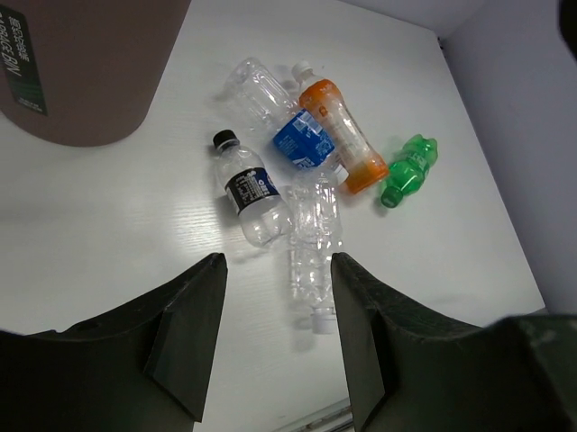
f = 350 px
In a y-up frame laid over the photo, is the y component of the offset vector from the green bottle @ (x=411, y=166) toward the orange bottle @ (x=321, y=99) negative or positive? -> Positive.
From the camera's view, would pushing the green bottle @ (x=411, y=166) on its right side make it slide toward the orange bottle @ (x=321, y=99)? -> Yes.
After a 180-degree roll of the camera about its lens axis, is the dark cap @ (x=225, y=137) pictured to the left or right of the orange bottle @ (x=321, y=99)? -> Right.
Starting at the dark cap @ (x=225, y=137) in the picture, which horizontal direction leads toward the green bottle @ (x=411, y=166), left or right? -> Right.
